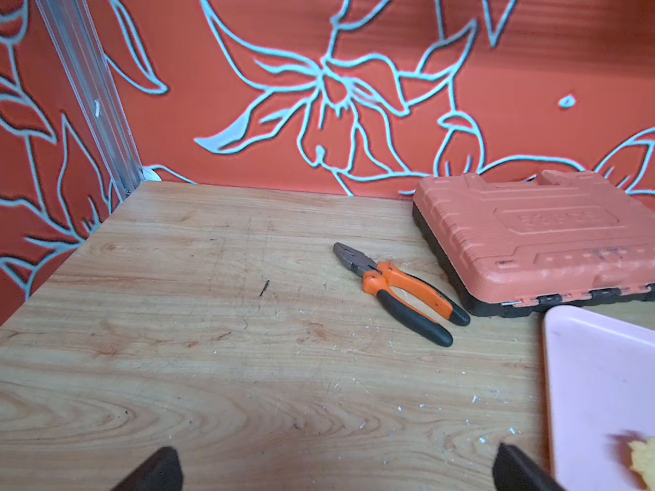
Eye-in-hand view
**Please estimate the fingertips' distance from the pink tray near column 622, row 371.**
about 32.2cm

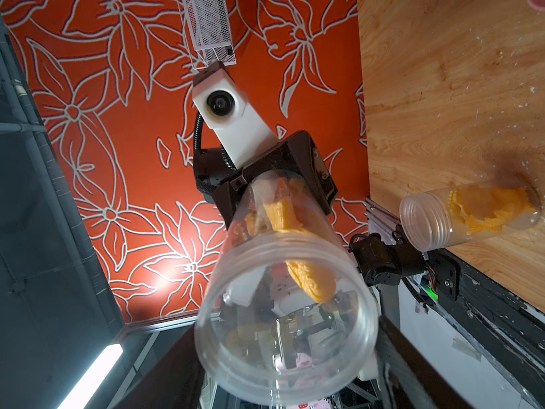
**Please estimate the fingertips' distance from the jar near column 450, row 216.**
about 23.4cm

